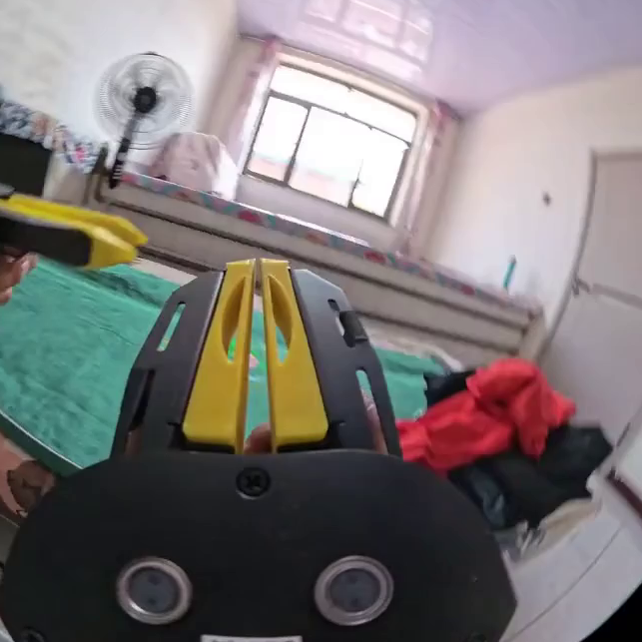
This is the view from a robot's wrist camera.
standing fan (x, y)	(145, 99)
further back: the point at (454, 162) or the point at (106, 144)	the point at (454, 162)
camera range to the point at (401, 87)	4.44 meters
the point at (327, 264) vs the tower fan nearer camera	tower fan not found
